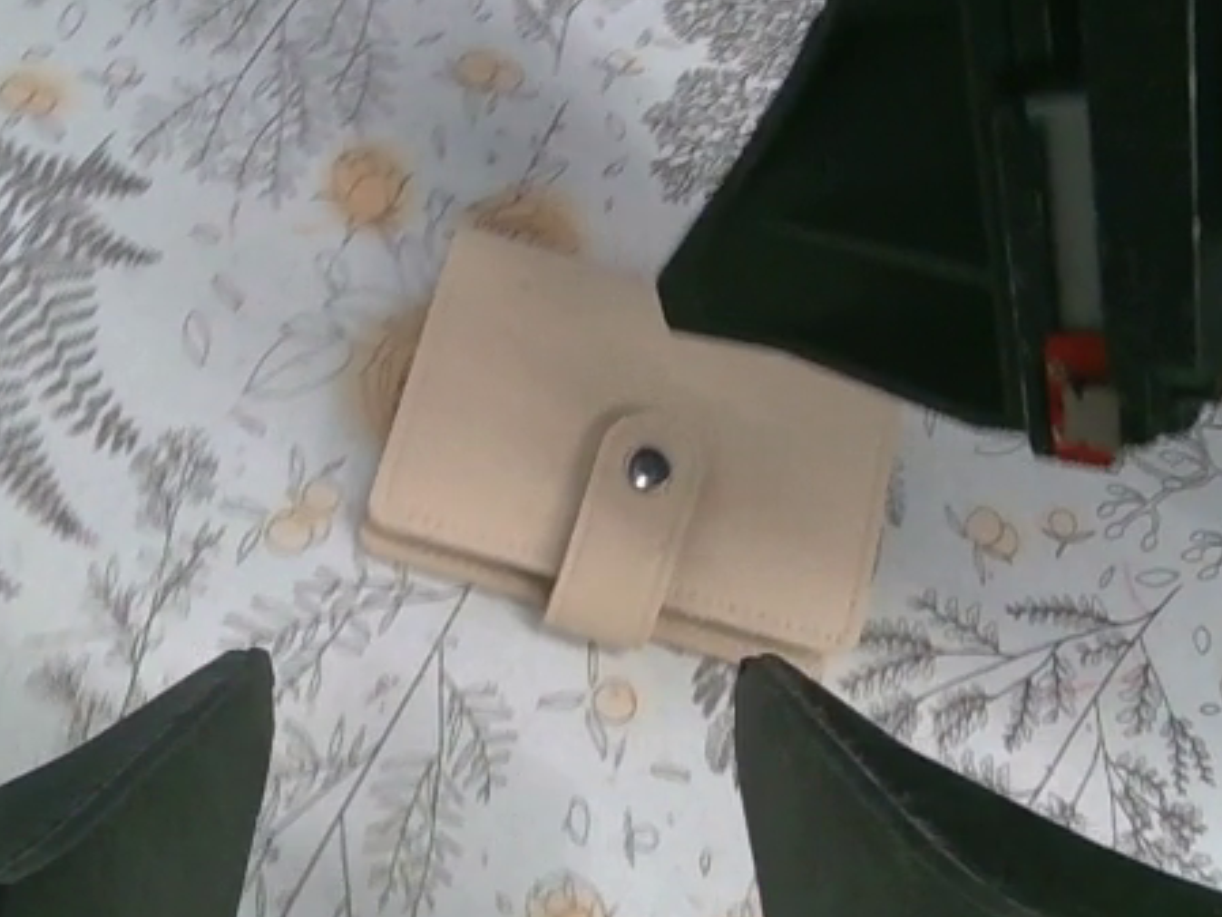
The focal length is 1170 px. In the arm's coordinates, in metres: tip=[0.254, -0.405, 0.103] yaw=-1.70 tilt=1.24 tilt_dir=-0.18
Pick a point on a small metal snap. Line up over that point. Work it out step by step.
Small metal snap: at (649, 463)
Going straight down, the gripper lands at: (438, 780)
Error right in the picture ≈ 0.038 m
Error up in the picture ≈ 0.061 m
Picture right, in the arm's axes = (cos(yaw), sin(yaw)) = (cos(-1.70), sin(-1.70)) = (-0.129, -0.992)
Picture up, in the arm's axes = (-sin(yaw), cos(yaw)) = (0.992, -0.129)
Move = error right × picture right + error up × picture up = 0.038 × (-0.129, -0.992) + 0.061 × (0.992, -0.129) = (0.056, -0.046) m
Target = tip + move = (0.254, -0.405) + (0.056, -0.046) = (0.310, -0.451) m
Length of the move = √(0.056² + (-0.046)²) = 0.072 m
Lined up to begin with (within 0.02 m)? 0.072 ≥ 0.02, so no
